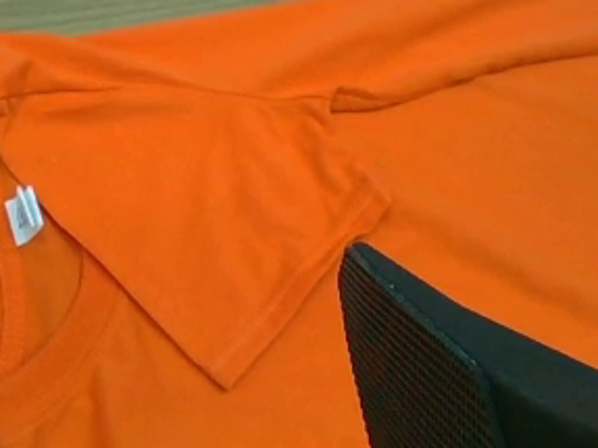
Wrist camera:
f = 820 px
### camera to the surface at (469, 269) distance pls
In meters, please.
I'd estimate 0.489 m.

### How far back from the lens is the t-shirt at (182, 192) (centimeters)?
Its depth is about 44.7 cm.

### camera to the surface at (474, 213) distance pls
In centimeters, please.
The camera is 50.7 cm from the surface at (474, 213).

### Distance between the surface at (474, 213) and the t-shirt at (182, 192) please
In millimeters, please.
177 mm or so.

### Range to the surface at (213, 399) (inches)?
Roughly 15.9 in.

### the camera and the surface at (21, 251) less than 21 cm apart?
Nope.

